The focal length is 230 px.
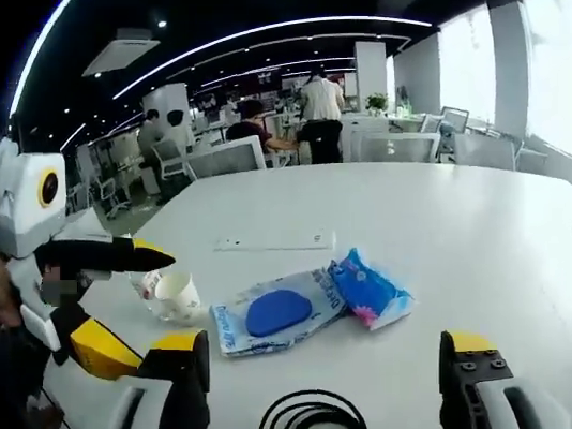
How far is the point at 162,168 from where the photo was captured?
291.5cm

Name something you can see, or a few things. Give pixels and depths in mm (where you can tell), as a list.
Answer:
- clear plastic bottle [148,285]
- round white table [471,251]: 383 mm
- white paper cup [177,295]: 322 mm
- long white strip [274,241]: 555 mm

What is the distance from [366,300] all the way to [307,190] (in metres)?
0.539

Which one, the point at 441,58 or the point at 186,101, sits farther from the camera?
the point at 186,101

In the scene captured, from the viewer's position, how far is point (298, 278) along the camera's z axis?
1.357 ft

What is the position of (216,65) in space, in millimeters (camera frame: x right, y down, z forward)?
(-1997, -4001, 4999)

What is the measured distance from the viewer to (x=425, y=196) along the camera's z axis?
0.636 meters

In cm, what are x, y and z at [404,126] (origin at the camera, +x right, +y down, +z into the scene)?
(160.0, -128.4, 271.0)

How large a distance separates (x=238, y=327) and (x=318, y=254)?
0.233 m

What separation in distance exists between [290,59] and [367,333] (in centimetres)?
649.3

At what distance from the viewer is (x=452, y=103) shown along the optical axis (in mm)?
2783

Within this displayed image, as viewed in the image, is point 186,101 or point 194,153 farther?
point 186,101

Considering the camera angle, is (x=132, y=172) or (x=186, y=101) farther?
(x=186, y=101)

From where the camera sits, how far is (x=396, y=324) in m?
0.296

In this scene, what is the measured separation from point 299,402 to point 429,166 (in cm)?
103.5

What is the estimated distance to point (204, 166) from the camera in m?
1.188

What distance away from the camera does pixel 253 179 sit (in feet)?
3.327

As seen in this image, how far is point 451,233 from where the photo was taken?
1.493 ft
